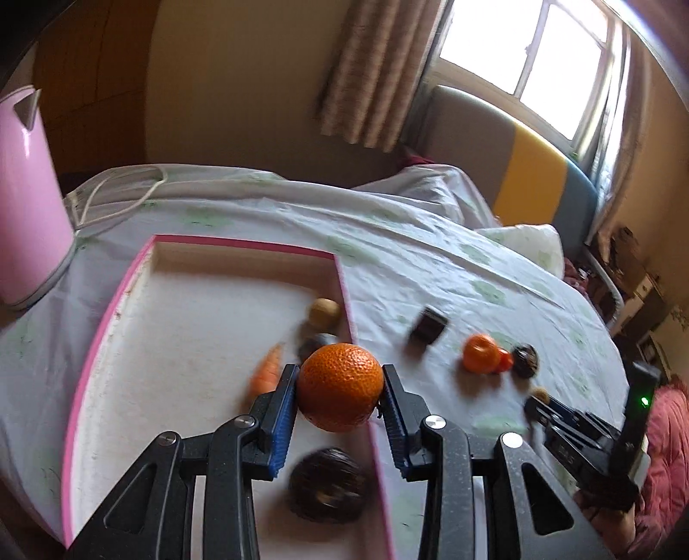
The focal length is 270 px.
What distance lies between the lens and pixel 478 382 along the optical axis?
0.229 m

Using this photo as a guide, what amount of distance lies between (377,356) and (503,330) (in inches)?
7.63

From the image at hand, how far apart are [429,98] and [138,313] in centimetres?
120.1

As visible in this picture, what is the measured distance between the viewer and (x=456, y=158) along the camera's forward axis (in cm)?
85.8

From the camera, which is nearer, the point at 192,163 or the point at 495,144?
the point at 495,144

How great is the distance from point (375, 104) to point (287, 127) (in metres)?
0.446

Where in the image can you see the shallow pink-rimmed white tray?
[108, 319]

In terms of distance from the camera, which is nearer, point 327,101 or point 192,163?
point 327,101

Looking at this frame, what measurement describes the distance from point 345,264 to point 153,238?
20.7cm

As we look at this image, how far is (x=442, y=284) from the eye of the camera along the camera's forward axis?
1.051 ft

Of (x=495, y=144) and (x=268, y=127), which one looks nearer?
(x=495, y=144)

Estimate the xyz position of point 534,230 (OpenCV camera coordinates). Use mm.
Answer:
(563, -202, 589)

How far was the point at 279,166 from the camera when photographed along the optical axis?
115.7 cm

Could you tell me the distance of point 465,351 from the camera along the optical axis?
9.04 inches

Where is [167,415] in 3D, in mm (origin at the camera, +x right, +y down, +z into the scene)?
(-113, 76, 136)

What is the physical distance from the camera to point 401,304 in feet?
0.907

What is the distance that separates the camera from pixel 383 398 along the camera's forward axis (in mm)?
101

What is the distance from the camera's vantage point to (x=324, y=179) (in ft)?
3.886
